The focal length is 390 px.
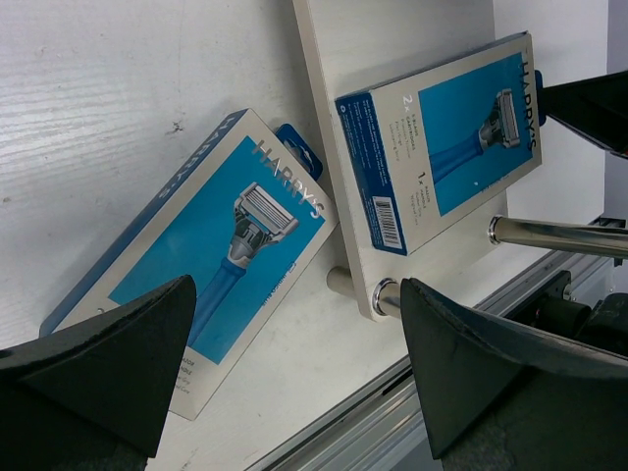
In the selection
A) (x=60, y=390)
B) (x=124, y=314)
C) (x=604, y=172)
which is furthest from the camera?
(x=604, y=172)

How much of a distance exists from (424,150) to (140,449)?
0.776 ft

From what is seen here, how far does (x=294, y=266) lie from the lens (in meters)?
0.29

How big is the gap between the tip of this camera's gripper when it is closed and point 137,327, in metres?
0.06

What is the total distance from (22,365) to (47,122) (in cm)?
20.8

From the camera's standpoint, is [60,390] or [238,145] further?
[238,145]

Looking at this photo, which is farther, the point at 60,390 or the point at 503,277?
the point at 503,277

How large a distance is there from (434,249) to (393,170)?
110 millimetres

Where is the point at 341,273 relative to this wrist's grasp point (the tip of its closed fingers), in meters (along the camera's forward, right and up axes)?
(0.198, 0.032, -0.013)

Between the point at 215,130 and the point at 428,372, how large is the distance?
8.66 inches

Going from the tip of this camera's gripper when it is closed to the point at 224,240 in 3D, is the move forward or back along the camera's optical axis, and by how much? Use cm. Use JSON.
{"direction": "forward", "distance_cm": 11.0}

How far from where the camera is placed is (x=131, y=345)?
0.10m

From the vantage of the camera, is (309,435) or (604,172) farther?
(604,172)

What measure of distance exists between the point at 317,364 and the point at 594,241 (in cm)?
25.7

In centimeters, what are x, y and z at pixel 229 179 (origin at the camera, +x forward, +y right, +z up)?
(25.4, -5.4, 4.0)

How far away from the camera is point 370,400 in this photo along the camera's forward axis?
41.9 cm

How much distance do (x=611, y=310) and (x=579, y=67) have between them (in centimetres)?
35.4

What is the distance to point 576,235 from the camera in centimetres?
31.9

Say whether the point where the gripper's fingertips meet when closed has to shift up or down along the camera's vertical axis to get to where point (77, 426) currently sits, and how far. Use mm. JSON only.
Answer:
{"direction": "down", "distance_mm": 19}

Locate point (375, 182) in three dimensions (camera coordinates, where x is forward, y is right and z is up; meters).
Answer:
(0.262, 0.043, 0.039)

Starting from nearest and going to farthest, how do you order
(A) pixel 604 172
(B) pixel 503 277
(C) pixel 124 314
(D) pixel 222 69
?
1. (C) pixel 124 314
2. (D) pixel 222 69
3. (B) pixel 503 277
4. (A) pixel 604 172

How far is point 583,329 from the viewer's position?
51.4 centimetres

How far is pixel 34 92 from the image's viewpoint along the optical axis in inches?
8.52

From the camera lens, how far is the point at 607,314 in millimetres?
490

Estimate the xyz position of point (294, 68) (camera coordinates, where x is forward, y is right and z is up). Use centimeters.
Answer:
(30.5, -1.4, 13.6)

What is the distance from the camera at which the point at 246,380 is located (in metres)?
0.32

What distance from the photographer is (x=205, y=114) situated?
272 millimetres
